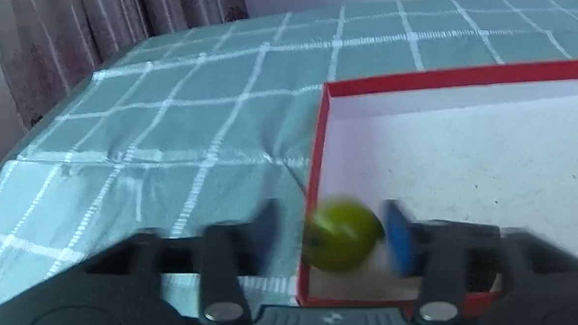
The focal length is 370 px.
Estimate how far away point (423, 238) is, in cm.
9.3
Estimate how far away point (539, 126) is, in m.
0.25
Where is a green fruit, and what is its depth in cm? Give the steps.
Position in the image: (343, 231)
Edge pixels: (310, 215), (367, 256)
Size in pixels = sqrt((367 - 310)^2 + (256 - 215)^2) = 70 px
Physical size: about 2.8 cm
Depth = focal length * physical size / size in pixels = 370 * 2.8 / 70 = 14.8 cm
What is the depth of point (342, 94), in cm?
28.9
